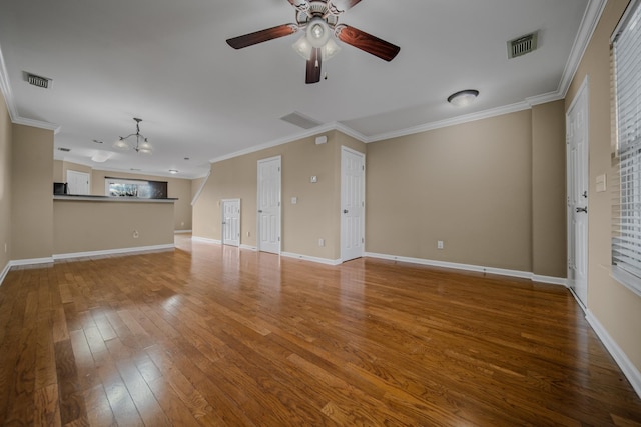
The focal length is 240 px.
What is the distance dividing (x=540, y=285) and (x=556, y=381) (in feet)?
7.36

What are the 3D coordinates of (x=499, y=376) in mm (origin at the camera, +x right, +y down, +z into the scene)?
(1000, 913, 1338)

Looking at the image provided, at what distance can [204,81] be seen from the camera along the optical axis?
9.34ft

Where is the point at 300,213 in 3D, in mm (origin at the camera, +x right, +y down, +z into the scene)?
(-385, 0, 4715)

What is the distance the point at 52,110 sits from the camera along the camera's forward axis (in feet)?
12.0

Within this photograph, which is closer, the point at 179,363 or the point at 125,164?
the point at 179,363

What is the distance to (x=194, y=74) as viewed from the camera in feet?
8.86

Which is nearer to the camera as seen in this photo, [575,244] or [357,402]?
[357,402]

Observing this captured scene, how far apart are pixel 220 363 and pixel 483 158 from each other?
166 inches

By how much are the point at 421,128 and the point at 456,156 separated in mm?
779

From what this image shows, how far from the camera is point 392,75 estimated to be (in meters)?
2.71

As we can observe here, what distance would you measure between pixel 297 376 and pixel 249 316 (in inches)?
34.8

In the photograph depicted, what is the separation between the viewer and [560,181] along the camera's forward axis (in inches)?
120

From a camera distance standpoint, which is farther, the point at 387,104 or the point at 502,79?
the point at 387,104

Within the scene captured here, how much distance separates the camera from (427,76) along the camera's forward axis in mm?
2730

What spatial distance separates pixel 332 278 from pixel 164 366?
2173mm

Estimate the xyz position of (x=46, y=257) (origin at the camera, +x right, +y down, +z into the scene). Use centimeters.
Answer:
(-473, 76, 413)

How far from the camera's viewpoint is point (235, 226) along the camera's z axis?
618cm

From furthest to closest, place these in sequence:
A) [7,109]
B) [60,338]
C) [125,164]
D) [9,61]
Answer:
[125,164] > [7,109] > [9,61] > [60,338]

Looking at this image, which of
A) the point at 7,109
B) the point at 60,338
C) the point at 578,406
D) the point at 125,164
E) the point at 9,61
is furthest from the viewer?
the point at 125,164

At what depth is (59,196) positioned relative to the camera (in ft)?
14.3

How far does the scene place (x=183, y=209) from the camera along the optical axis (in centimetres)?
1032

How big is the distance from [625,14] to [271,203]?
4.92m
